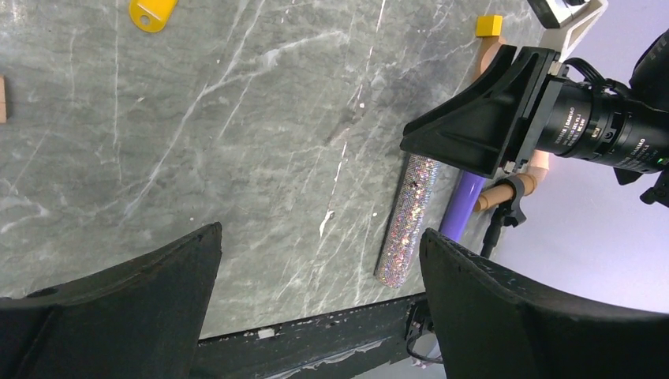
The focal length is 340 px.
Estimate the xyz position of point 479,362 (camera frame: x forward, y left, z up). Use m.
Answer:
(0.087, -0.038, -0.044)

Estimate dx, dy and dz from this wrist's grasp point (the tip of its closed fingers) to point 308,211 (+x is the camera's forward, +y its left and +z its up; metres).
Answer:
(0.212, 0.021, -0.003)

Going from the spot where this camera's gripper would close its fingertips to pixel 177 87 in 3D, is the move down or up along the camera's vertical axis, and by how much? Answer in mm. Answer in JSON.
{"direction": "up", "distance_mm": 93}

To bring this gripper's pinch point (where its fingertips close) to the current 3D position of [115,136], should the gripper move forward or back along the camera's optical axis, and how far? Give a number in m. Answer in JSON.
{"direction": "forward", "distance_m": 0.078}

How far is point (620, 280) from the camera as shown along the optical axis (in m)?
0.682

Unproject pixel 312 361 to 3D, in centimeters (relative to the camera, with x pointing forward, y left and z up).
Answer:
(43.3, 2.7, -21.6)

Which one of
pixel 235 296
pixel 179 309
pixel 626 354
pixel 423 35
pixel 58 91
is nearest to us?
pixel 626 354

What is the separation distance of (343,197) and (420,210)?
0.362 feet

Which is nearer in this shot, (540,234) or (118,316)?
(118,316)

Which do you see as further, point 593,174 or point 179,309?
point 593,174

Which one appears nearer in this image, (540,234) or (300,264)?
(300,264)

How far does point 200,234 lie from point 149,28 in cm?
17.1

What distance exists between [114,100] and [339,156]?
213 mm

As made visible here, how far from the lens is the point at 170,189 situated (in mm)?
260

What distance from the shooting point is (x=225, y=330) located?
33.2cm

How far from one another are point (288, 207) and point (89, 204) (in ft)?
0.544

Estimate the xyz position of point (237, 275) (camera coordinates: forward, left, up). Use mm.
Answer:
(324, 91, -80)

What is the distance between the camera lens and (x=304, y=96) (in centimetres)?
31.8

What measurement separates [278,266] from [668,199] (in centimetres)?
33.2

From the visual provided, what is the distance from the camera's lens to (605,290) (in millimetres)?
696

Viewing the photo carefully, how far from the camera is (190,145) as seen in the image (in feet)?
0.858

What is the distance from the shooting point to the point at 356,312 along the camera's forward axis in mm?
475

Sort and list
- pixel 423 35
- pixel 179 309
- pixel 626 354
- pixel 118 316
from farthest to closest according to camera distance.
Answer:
pixel 423 35 → pixel 179 309 → pixel 118 316 → pixel 626 354

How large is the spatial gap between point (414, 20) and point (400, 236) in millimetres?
261

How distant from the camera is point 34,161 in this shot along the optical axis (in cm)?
20.2

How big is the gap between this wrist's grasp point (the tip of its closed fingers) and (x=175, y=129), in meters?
0.163

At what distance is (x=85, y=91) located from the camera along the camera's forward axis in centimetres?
20.9
